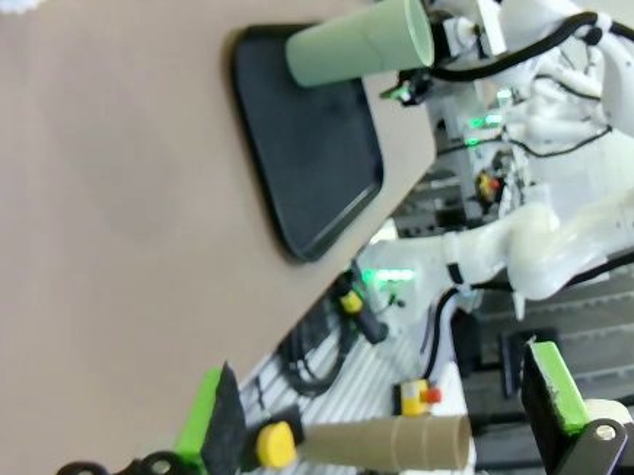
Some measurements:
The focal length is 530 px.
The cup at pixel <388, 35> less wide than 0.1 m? Yes
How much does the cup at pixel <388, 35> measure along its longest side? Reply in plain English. 0.171 m.
